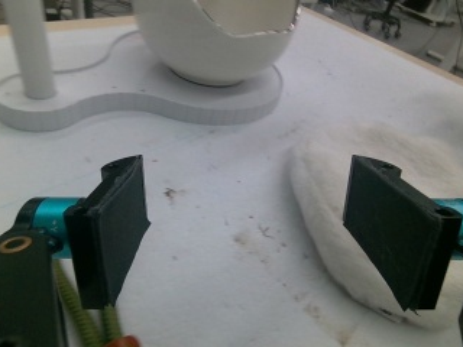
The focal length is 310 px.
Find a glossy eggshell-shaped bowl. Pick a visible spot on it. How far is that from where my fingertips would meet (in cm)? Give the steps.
Where the fingertips would meet: at (247, 191), depth ≈ 11.2 cm
Glossy eggshell-shaped bowl: at (219, 39), depth ≈ 21.6 cm
Ahead = object depth − fingertip depth = 21.6 − 11.2 = 10.4 cm
Right of the fingertips ≈ -0.9 cm
Down from the fingertips ≈ -9.9 cm
Distance = √(ahead² + right² + down²) = √(10.4² + (-0.9)² + (-9.9)²) = 14.4 cm
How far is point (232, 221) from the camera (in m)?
0.18
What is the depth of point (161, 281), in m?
0.15
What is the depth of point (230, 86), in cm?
28.2
